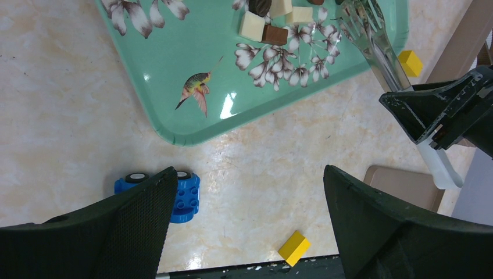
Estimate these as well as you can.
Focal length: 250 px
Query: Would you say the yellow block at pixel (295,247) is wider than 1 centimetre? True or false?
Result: true
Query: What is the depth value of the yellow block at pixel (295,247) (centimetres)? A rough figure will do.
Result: 42 centimetres
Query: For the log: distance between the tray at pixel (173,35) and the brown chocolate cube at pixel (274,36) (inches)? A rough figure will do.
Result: 5 inches
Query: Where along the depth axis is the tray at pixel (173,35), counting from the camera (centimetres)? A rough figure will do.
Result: 27 centimetres
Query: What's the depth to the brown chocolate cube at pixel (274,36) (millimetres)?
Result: 311 millimetres
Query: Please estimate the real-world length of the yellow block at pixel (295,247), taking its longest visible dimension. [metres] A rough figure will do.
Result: 0.05 metres
